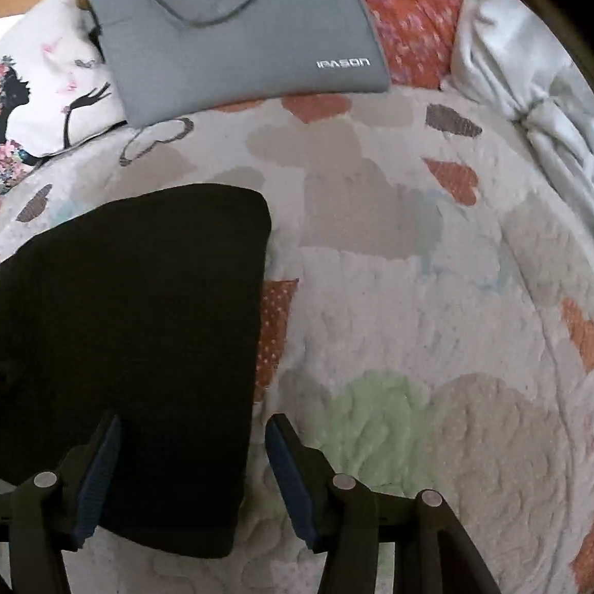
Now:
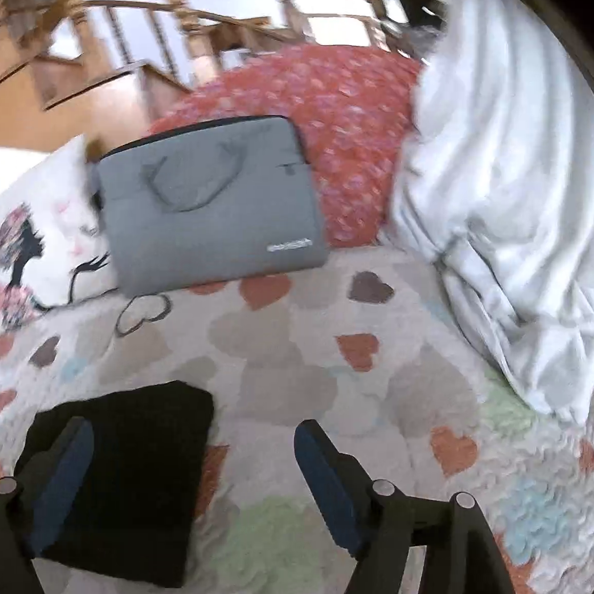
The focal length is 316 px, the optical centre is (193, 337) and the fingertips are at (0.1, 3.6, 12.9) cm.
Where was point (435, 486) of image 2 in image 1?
[577, 377]
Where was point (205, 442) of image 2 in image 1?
[261, 275]
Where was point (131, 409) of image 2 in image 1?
[142, 235]
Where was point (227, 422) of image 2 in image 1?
[290, 247]
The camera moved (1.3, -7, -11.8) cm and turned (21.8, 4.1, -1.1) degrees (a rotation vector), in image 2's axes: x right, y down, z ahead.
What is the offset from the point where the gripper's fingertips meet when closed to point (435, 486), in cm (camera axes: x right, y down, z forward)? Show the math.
In image 1: (577, 377)
Lens distortion: too large to triangulate
Depth by eye ≈ 19.4 cm
Right of the camera ≈ 21.5 cm
Down from the camera ≈ 13.2 cm
Offset = (right, down, depth) - fingertips = (21.5, 13.2, 19.4) - (0.1, 3.6, 12.9) = (21.4, 9.6, 6.5) cm
Is that point where the fingertips would close? no
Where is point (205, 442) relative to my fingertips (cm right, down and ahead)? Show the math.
In image 1: (261, 275)
Lens distortion: too large to triangulate
Depth by eye ≈ 30.3 cm
Right of the camera ≈ 1.3 cm
Down from the camera ≈ 10.5 cm
Offset = (right, down, depth) - fingertips = (1.3, 10.5, 30.3) - (0.1, 3.6, 12.9) = (1.2, 6.9, 17.4) cm
Is that point where the fingertips would close? no
